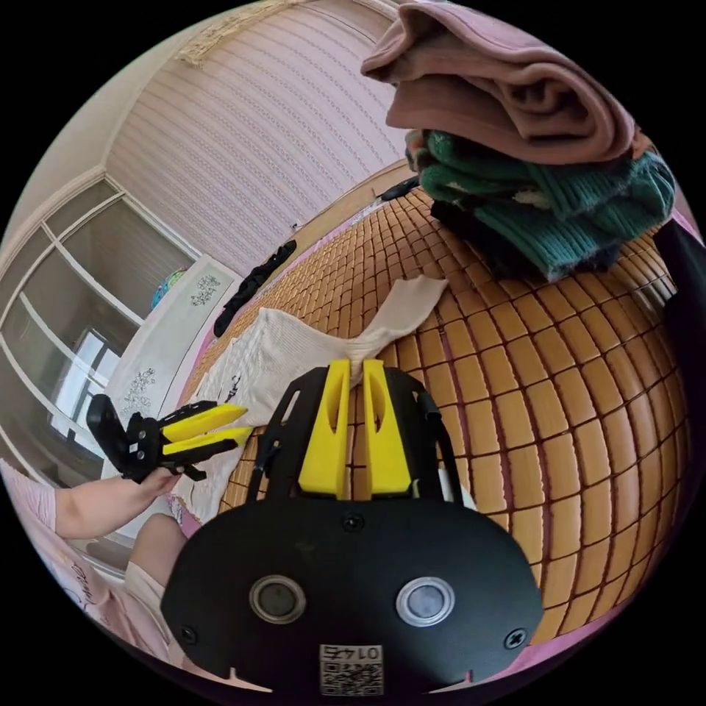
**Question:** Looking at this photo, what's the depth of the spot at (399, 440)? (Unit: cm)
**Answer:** 7.1 centimeters

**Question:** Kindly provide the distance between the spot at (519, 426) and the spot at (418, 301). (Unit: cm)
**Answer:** 15.0 centimeters

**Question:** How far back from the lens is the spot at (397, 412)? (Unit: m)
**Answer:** 0.082 meters

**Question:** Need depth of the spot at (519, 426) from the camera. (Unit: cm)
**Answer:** 10.0 centimeters

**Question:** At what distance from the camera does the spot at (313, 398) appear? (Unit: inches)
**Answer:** 3.5 inches

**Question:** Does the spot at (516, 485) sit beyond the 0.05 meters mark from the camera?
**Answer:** yes

